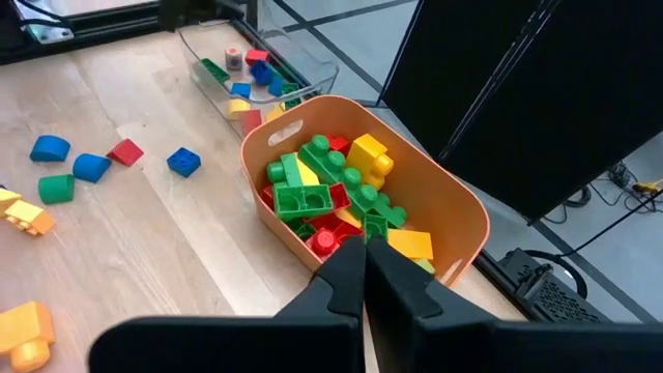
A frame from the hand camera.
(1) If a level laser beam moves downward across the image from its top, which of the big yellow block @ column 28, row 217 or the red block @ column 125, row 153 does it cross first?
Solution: the red block
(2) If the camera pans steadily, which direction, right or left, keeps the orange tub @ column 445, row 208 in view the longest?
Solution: right
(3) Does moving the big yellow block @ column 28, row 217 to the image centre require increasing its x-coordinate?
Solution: yes
